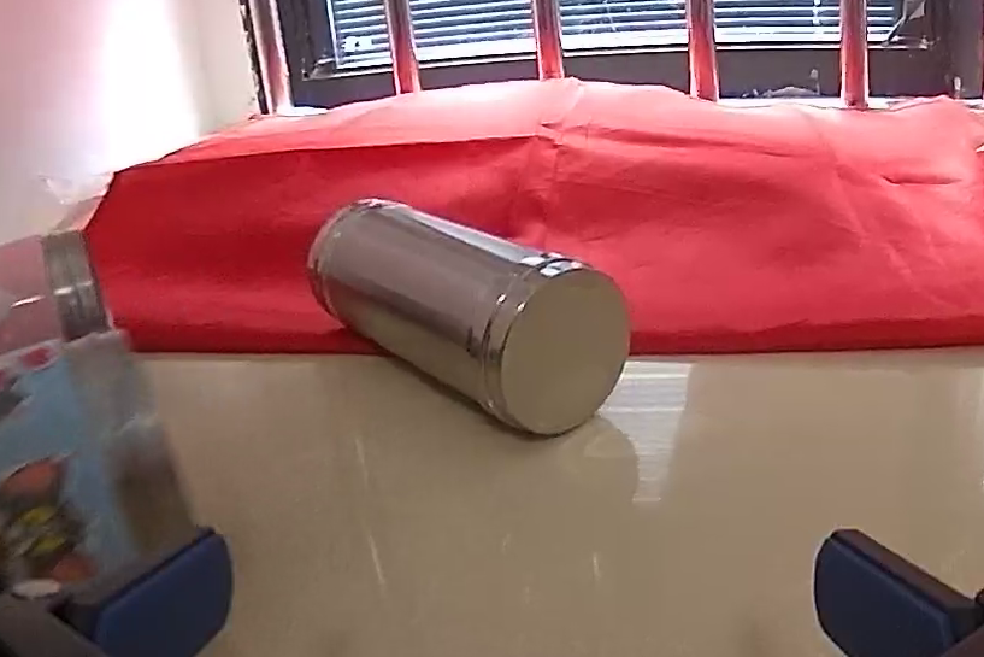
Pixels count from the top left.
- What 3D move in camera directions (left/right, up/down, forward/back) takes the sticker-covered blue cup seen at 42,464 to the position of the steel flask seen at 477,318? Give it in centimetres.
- right 10.3 cm, up 3.6 cm and forward 12.2 cm
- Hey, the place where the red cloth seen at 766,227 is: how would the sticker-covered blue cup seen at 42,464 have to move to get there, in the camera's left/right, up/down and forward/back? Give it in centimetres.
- right 24.9 cm, up 8.6 cm and forward 27.4 cm
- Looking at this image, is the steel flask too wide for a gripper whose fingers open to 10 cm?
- no
